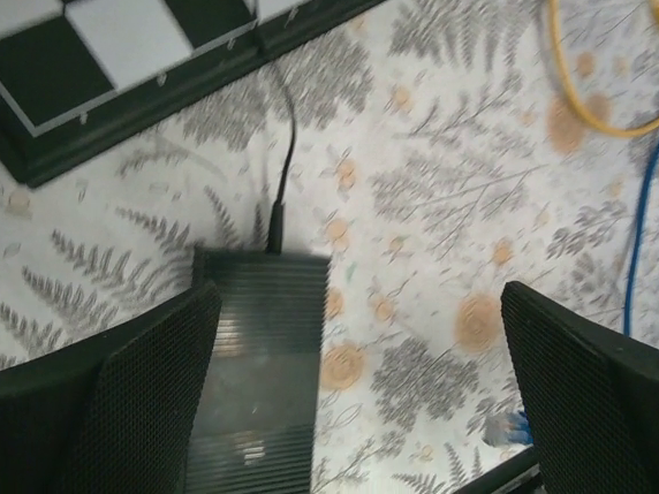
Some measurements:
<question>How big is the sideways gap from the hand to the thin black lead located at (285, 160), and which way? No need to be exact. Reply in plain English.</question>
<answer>About 5 cm left.</answer>
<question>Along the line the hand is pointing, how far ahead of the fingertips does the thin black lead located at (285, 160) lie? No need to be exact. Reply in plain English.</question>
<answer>Something like 12 cm.</answer>
